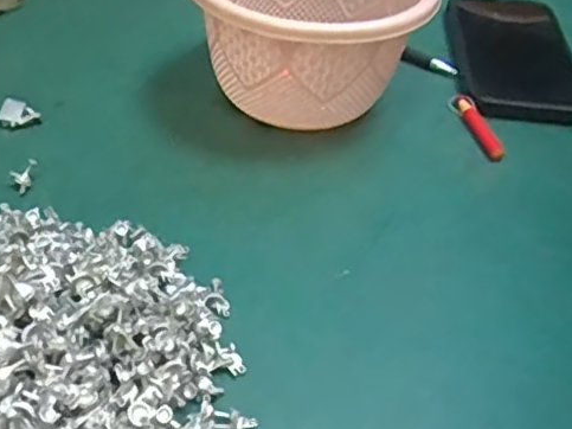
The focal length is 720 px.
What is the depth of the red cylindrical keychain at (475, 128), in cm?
45.8
